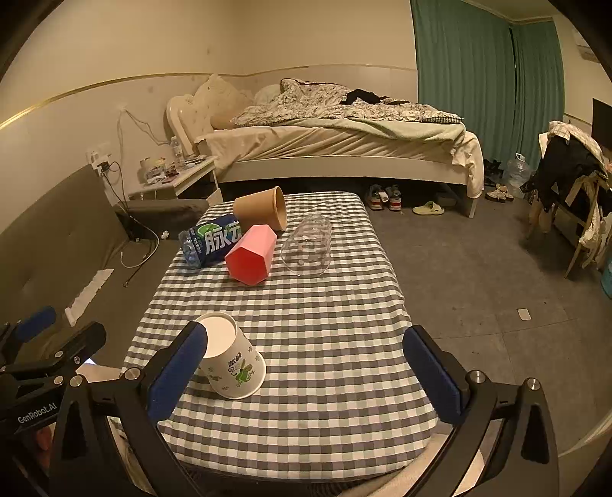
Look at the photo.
Query: Does the white paper cup at (231, 358) lie beyond 13 in of the camera? Format: JSON
Result: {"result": false}
Query: What depth would a depth sensor at the camera report for the red-and-pink faceted cup at (250, 254)? Answer in inches. Round it. Format: JSON
Result: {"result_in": 13}
Query: What's the z-distance of the blue bottle at (210, 241) from the camera? Answer in inches. Round it. Format: JSON
Result: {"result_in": 15}
Query: the depth at the low counter at (306, 344)? Answer in inches. Round it. Format: JSON
Result: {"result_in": 10}
Query: Checking: how far is the brown paper cup at (261, 208) from my camera right now? Answer in inches. Round it. Format: JSON
Result: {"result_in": 16}
